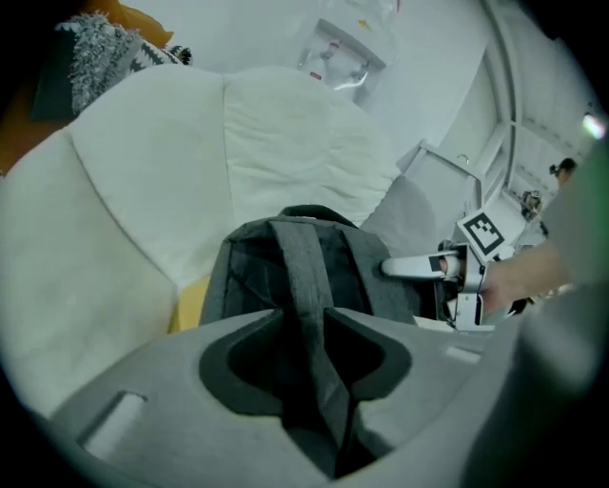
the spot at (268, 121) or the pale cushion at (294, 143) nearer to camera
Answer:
The spot at (268, 121).
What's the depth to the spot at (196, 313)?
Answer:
6.0 inches.
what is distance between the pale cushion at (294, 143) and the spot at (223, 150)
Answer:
4.6 inches.
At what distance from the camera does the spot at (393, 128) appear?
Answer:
25.4 inches.
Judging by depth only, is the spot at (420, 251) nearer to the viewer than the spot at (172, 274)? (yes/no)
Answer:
No.
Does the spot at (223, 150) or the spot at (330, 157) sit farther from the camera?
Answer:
The spot at (330, 157).
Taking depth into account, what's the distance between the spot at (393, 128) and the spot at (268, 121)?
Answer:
35.3 inches.
